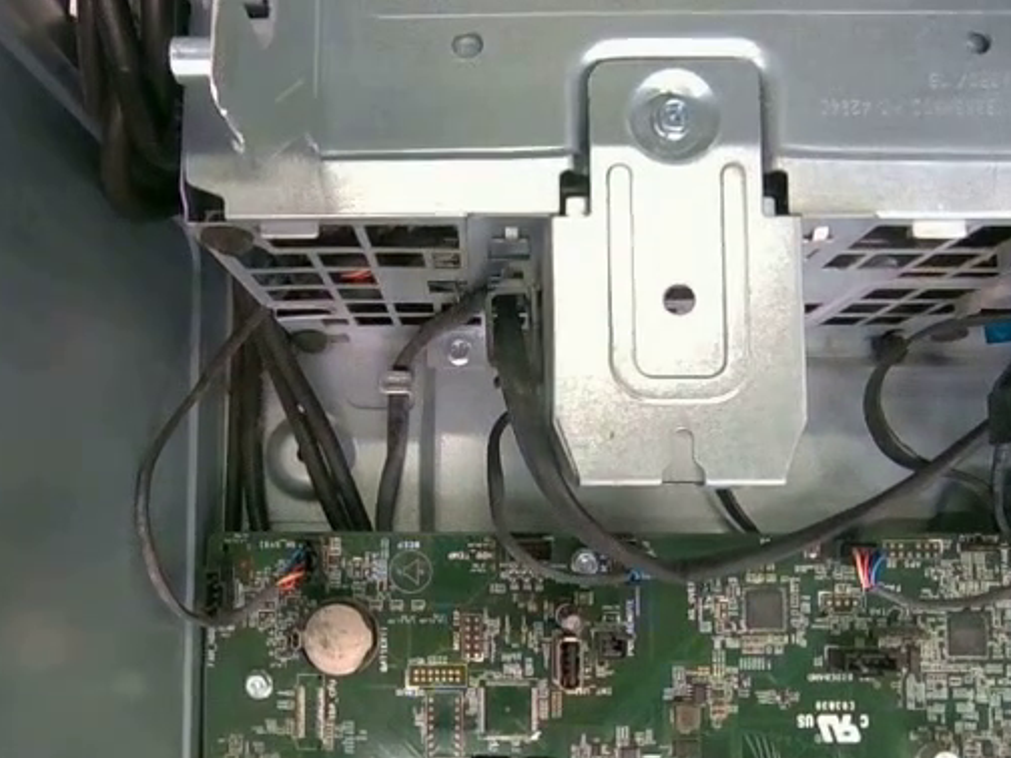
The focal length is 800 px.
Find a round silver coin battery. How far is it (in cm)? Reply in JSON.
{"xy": [338, 636], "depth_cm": 22.4}
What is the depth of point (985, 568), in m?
0.228
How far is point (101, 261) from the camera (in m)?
0.173
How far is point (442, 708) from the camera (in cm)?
22.8
